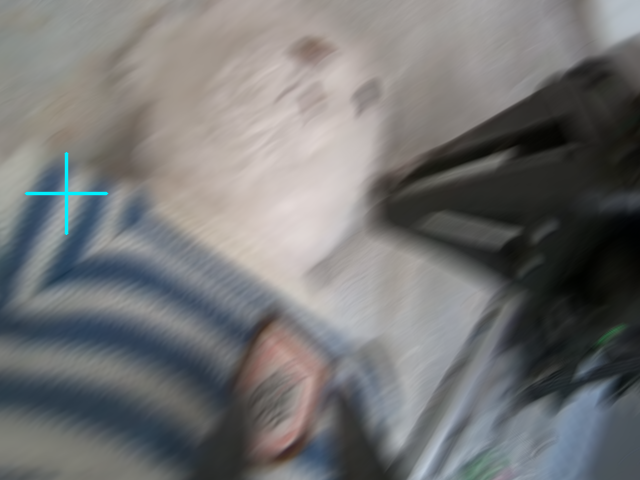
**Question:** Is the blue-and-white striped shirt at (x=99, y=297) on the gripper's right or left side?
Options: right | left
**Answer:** left

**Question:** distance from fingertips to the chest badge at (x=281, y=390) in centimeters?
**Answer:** 2.0cm

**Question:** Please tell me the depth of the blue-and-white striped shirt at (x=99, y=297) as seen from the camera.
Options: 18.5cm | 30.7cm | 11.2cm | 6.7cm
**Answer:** 11.2cm

